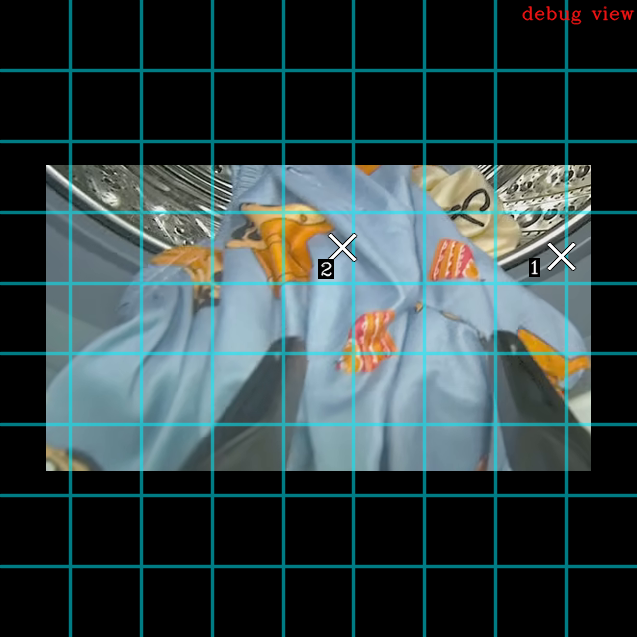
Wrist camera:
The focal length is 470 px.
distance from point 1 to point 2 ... 11.2 cm
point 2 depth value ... 13.7 cm
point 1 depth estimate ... 18.9 cm
